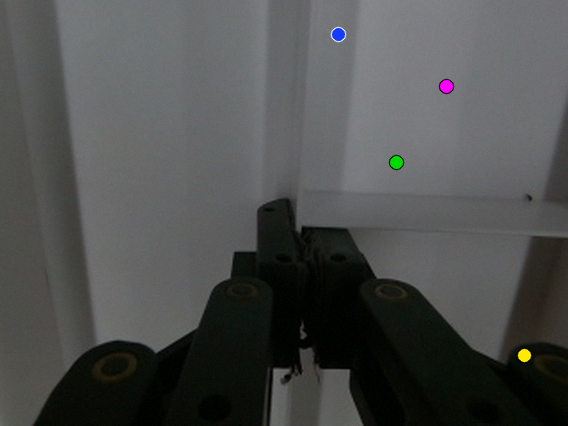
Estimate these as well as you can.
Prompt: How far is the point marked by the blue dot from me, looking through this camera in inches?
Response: approx. 4.6 in

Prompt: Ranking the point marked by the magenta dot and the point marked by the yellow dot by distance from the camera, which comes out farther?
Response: the point marked by the magenta dot

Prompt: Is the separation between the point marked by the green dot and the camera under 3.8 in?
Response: no

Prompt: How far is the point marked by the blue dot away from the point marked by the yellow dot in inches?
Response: approx. 3.8 in

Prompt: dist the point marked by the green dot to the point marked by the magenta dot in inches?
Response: approx. 1.1 in

